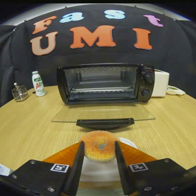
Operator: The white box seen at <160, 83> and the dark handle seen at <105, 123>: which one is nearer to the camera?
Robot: the dark handle
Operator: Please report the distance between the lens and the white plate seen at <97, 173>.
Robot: ~14.5 centimeters
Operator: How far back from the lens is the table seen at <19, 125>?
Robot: ~32.0 centimeters
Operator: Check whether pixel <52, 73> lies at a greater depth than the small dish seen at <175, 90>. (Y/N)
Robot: Y
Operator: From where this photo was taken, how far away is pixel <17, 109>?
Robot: ~46.2 centimeters
